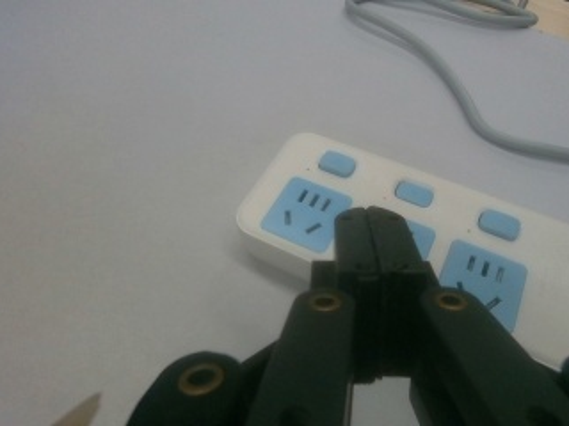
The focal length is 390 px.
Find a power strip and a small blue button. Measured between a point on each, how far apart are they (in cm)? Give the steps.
Power strip: at (505, 252), depth: about 17.3 cm
Small blue button: at (498, 224), depth: about 17.9 cm
Difference across the image: about 1.3 cm
Depth difference = 17.9 - 17.3 = 0.6 cm
Total distance = sqrt(difference across the image^2 + depth difference^2) = sqrt(1.3^2 + 0.6^2) = 1.4 cm
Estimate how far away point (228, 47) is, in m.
0.299
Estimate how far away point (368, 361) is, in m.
0.081
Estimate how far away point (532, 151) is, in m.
0.239
